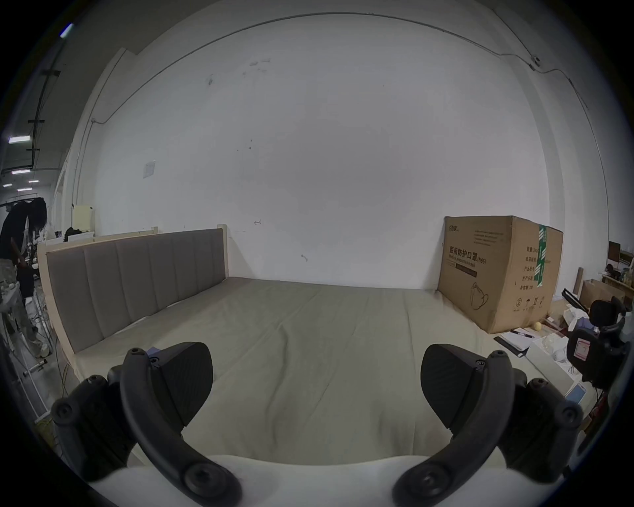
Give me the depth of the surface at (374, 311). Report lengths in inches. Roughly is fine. It's roughly 32 inches from the lens.
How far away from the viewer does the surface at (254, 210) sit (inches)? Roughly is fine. The depth is 48 inches.
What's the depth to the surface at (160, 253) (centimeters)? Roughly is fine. 68 centimeters.
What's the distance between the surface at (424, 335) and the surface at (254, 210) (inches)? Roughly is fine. That's roughly 47 inches.
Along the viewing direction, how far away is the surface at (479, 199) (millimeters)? It's about 961 millimeters away.
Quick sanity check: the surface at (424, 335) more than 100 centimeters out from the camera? No.
